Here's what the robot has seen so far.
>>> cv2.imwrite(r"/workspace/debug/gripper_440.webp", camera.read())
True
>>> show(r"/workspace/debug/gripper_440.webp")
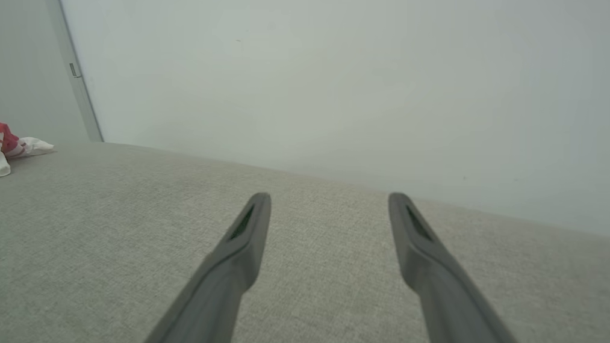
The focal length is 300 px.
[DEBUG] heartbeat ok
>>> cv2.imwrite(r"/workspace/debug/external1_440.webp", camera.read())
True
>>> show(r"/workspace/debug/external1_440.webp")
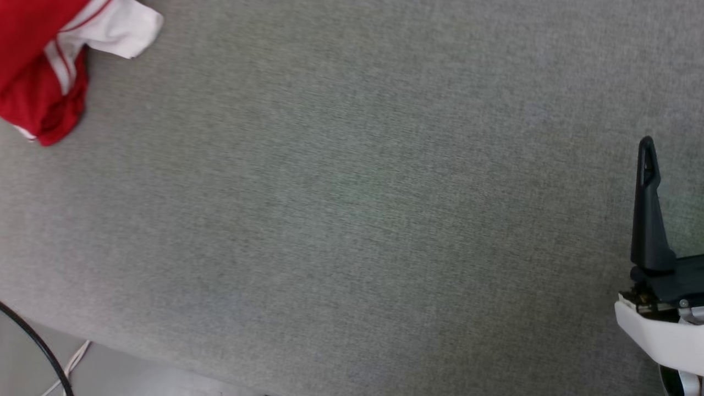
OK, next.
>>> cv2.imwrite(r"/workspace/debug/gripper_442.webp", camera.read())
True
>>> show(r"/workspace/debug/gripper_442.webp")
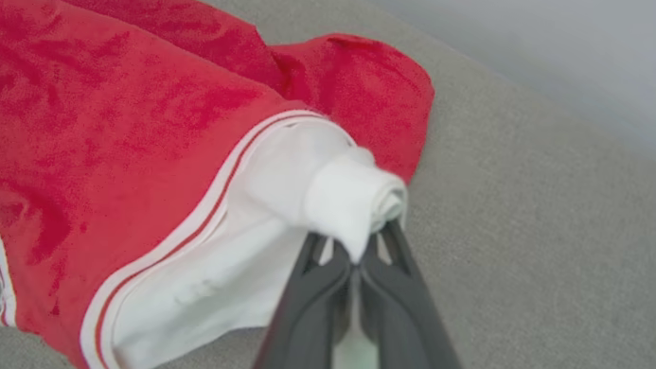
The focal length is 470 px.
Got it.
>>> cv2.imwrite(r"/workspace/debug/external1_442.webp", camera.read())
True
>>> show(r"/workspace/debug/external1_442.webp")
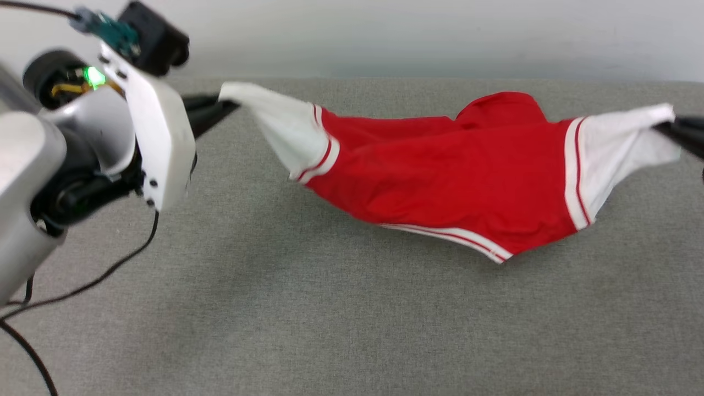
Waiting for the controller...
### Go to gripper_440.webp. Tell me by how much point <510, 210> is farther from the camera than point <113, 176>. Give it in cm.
About 6.5 centimeters.

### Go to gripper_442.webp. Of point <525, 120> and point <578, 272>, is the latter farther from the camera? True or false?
False.

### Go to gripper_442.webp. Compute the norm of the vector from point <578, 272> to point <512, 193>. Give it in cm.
About 7.7 centimeters.

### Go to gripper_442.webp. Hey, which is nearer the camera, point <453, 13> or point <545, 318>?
Point <545, 318>.

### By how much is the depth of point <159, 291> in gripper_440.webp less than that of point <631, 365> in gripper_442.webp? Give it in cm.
13.7 centimeters.

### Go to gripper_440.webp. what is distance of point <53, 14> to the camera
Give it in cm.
About 76.0 centimeters.

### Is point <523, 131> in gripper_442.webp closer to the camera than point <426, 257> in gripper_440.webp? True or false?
False.

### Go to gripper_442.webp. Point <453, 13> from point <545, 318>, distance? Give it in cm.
About 40.5 centimeters.

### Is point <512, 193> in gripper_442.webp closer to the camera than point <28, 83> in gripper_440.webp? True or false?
True.

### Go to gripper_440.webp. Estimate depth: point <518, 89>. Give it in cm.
About 37.7 centimeters.

